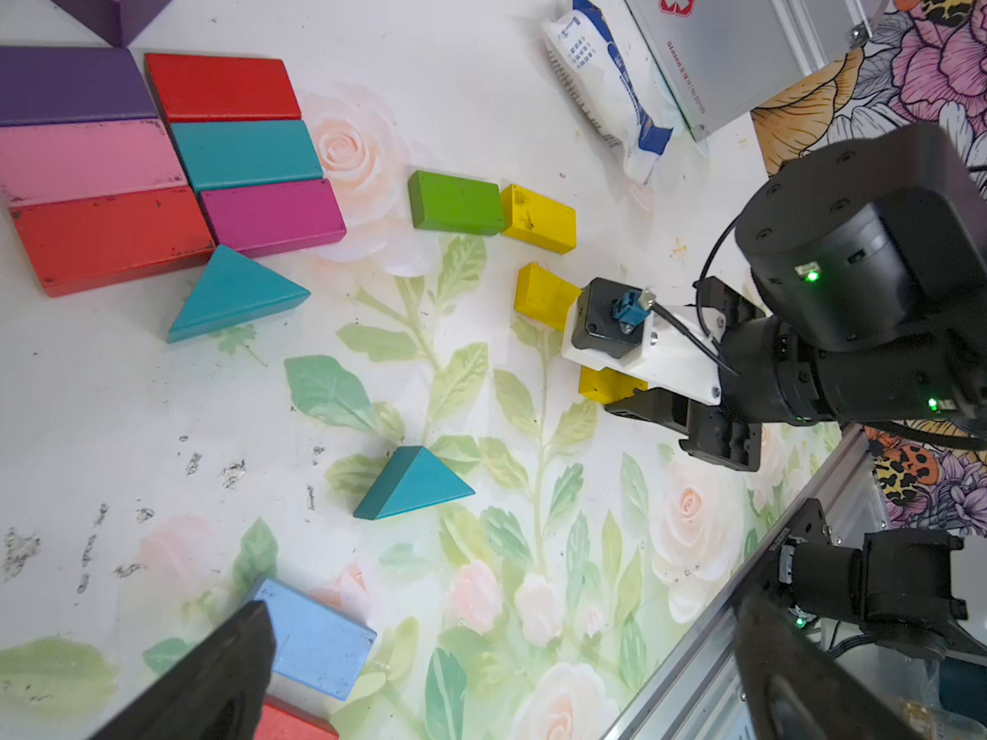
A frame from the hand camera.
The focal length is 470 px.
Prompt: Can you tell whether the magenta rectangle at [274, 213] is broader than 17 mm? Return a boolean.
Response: True

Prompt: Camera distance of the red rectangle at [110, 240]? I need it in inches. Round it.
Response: I'd say 7 in.

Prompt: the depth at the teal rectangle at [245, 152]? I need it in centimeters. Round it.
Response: I'd say 23 cm.

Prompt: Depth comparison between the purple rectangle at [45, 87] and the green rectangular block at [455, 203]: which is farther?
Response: It's the green rectangular block.

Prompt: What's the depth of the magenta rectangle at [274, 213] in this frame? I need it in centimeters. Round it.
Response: Its depth is about 23 cm.

